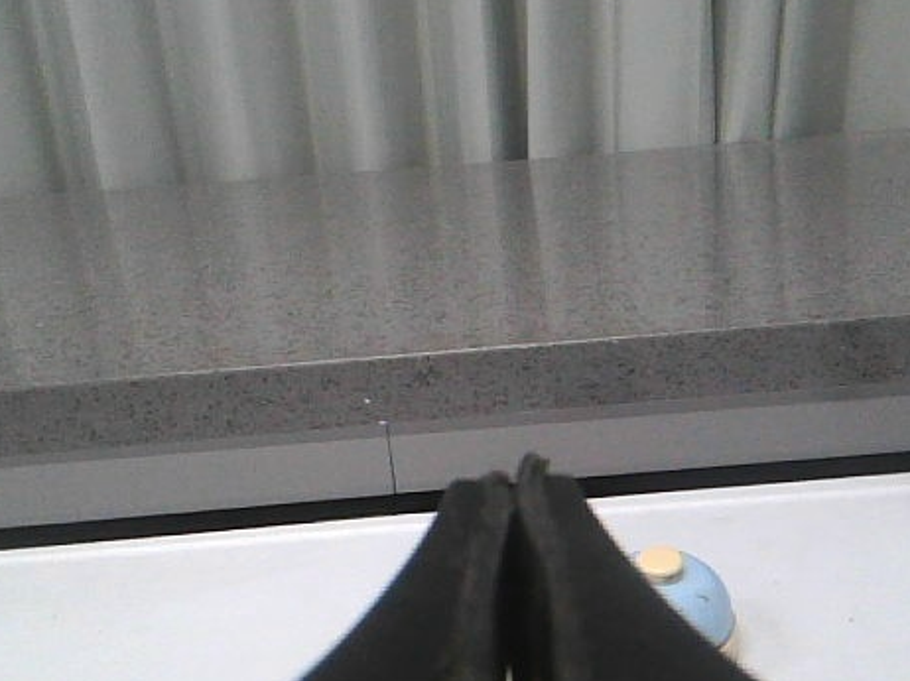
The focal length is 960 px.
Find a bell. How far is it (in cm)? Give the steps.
Pixel: (698, 597)
Endpoints: (648, 548), (735, 628)
Apparent size = √((735 − 648)² + (628 − 548)²) = 118 px
Actual size ≈ 4.8 cm
Distance from the camera = focal length × actual size ÷ apparent size = 960 × 4.8 ÷ 118 = 39.1 cm
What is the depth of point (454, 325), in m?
0.558
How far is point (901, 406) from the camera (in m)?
0.536
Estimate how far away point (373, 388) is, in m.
0.521
